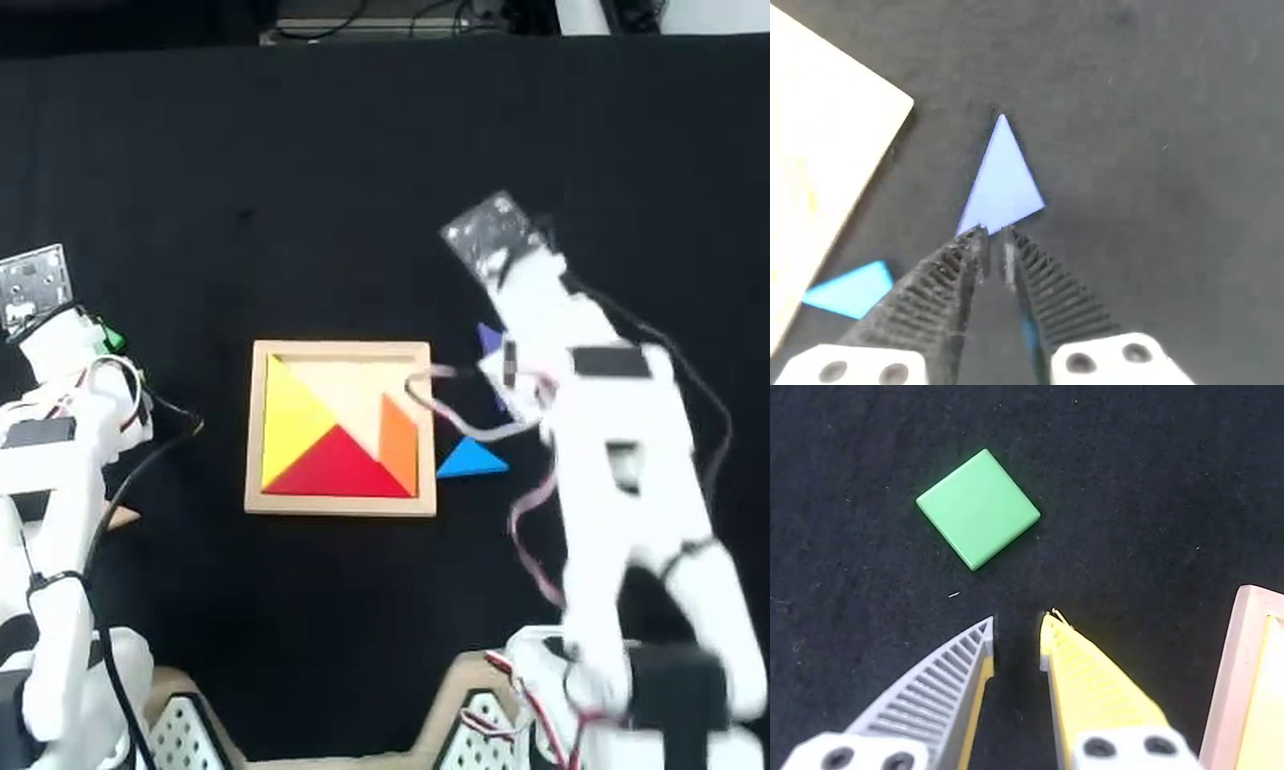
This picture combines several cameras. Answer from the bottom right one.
- Compared with pixel <925, 693>, is the green square @ <979, 507> farther from the camera? Return a boolean.
= true
- How far from the camera would you say the tray @ <1251, 683> is in cm? Digits only.
= 14.9
- Please tell me the depth of pixel <902, 659> as seen from the camera. I need it in cm. Digits only.
= 14.1
